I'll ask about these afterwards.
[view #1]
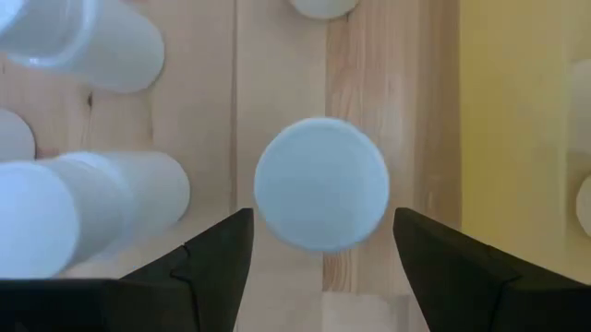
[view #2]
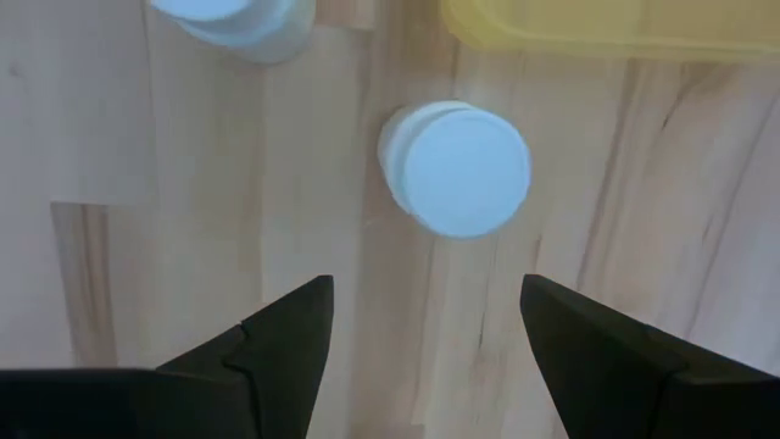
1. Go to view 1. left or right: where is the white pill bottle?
left
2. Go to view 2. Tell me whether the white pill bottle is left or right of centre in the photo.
left
